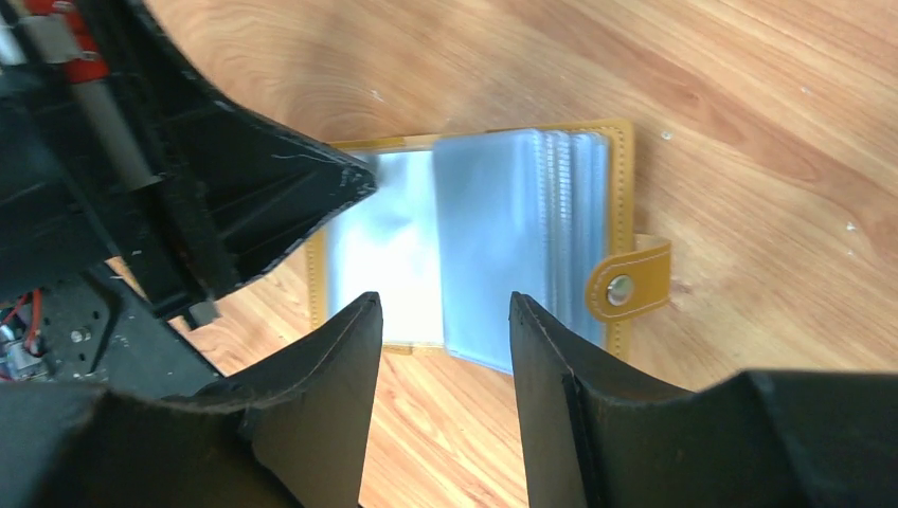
Input: Advance the TCP 4 cm along its approach direction: would it remain short of the card holder located at x=634, y=253?
Output: no
Input: What direction, left or right, puts the gripper in line with the card holder located at x=634, y=253?
Output: right
